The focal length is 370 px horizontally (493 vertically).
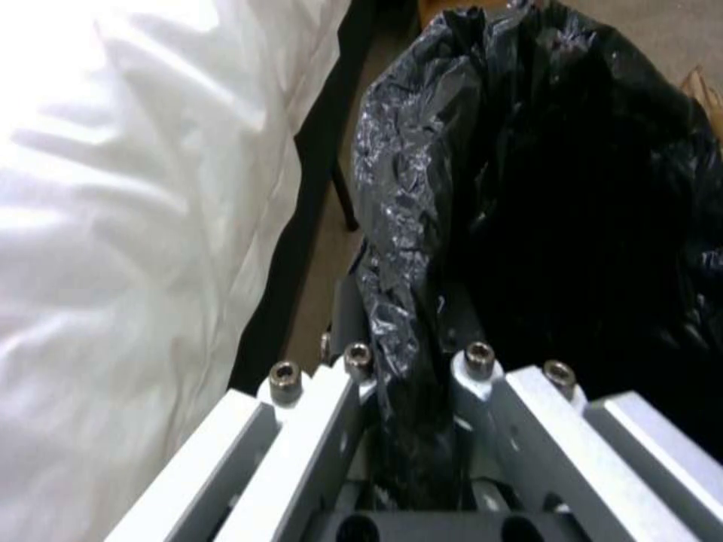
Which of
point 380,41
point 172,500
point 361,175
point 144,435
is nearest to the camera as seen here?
point 172,500

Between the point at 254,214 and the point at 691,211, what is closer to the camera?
the point at 691,211

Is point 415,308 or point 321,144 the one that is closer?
point 415,308

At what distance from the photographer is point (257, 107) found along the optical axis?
0.354 metres

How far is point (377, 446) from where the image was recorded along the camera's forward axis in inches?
3.81

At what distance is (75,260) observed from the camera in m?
0.222

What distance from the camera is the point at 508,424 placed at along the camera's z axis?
0.272 ft

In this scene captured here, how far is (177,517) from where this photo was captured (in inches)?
2.45

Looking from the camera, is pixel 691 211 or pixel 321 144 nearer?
pixel 691 211

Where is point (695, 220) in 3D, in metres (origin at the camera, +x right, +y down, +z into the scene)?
(0.155, -0.017, 0.168)

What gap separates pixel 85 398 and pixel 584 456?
25.9cm

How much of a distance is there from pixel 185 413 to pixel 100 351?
3.59 inches

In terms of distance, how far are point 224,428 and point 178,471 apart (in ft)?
0.035

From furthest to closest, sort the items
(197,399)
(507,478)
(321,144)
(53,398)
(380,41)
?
(380,41)
(321,144)
(197,399)
(53,398)
(507,478)

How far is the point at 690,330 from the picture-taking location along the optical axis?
0.611 feet

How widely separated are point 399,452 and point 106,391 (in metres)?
0.222

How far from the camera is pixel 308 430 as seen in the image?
0.076 metres

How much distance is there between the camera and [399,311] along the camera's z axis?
0.322ft

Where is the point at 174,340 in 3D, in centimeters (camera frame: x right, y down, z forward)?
(-14.2, 4.0, 28.2)

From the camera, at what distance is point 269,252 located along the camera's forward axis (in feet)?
1.323

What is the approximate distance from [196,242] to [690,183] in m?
0.314

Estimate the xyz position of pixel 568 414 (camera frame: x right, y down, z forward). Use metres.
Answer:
(0.042, 0.022, 0.073)

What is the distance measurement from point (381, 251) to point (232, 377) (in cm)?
34.2
